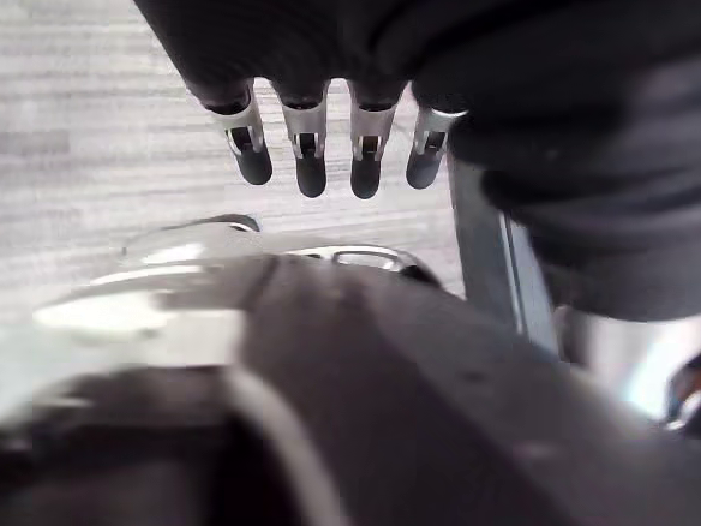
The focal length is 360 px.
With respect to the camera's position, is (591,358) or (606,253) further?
(591,358)

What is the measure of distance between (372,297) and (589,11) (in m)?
0.116

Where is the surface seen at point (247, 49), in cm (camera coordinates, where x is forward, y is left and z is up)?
(7.9, 2.2, 4.5)

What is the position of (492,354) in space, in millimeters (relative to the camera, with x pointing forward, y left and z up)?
(109, -43, -28)

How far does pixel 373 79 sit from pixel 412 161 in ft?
0.231

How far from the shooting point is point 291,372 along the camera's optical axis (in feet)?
0.358

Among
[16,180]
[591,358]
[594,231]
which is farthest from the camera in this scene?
[16,180]

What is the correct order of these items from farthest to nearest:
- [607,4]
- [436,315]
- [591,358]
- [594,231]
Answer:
[436,315] → [591,358] → [594,231] → [607,4]

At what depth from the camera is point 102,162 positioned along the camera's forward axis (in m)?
0.541

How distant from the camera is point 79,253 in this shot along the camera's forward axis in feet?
1.730

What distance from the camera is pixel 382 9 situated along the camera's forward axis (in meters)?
0.061

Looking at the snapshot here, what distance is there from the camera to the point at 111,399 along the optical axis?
104 millimetres

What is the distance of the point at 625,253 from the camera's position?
0.071 m

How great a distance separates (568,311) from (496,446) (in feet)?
0.137

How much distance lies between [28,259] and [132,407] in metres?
0.571

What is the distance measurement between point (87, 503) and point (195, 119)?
0.595m

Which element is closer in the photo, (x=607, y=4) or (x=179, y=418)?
(x=607, y=4)

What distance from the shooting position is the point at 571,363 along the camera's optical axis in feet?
0.338

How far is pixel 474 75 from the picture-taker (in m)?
0.062

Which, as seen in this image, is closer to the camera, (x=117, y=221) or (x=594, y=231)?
(x=594, y=231)

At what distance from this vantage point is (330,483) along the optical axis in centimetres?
7.5

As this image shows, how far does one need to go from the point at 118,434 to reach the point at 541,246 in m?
0.115

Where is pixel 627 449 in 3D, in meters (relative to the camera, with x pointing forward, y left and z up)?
(0.078, -0.060, -0.041)
